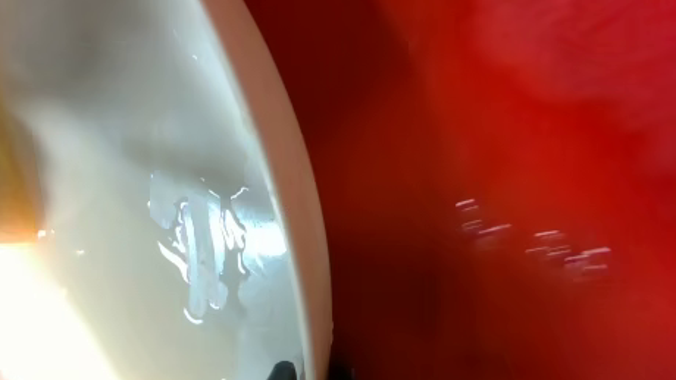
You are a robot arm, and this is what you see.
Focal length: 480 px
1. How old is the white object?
Can't tell from the photo
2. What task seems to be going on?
Unclear; perhaps handling a shiny white item
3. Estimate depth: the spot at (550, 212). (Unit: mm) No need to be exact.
69
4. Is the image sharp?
No, it's blurry
